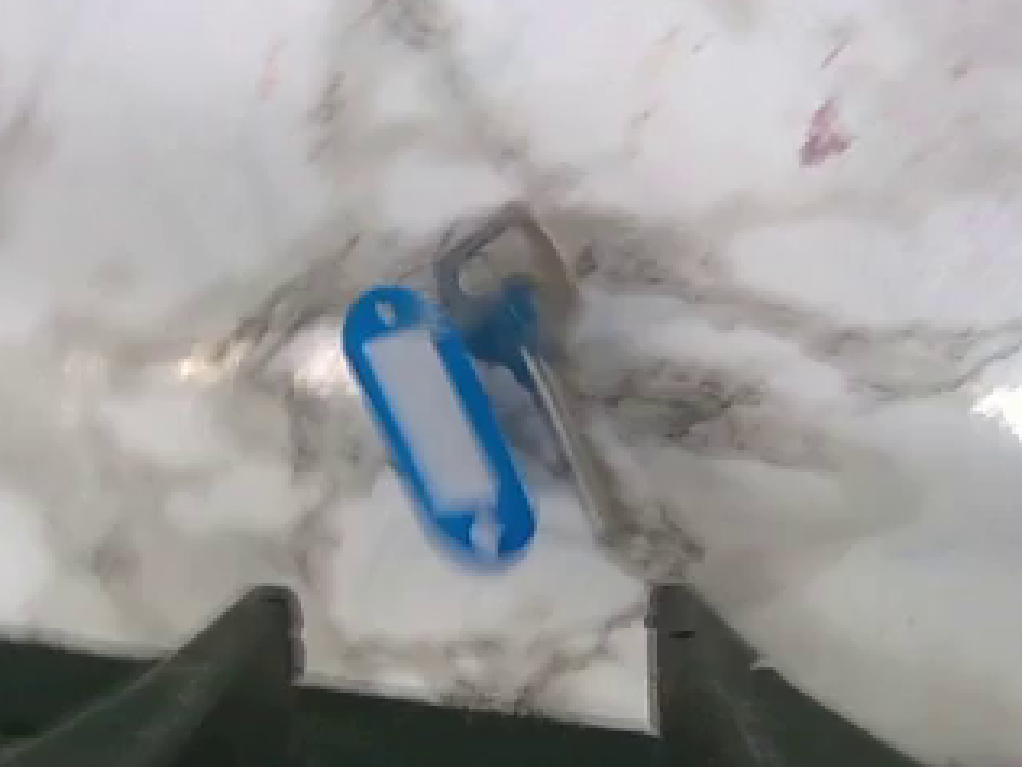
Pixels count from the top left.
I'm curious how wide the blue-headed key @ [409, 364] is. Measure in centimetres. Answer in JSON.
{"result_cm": 1.9}
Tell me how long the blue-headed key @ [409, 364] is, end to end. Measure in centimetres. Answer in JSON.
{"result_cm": 5.3}
